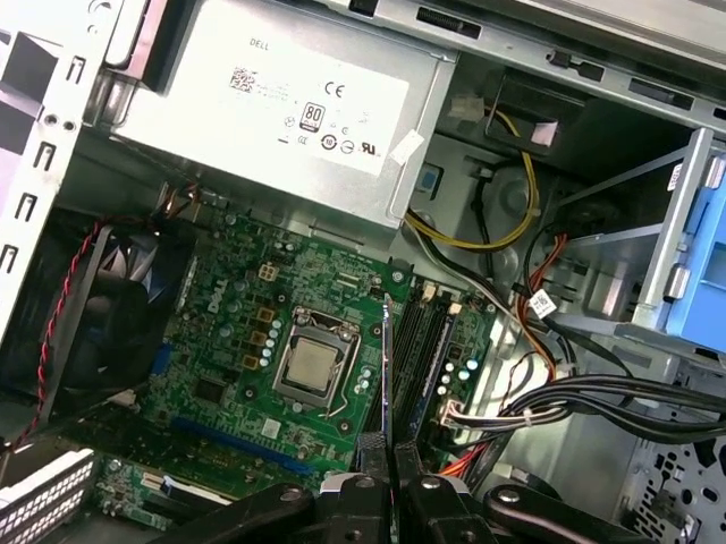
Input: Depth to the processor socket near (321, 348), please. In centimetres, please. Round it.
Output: approximately 33 centimetres
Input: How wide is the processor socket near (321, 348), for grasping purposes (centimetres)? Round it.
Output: approximately 5 centimetres
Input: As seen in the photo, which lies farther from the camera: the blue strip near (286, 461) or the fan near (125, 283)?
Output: the blue strip
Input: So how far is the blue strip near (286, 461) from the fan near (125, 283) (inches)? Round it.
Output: approximately 7 inches
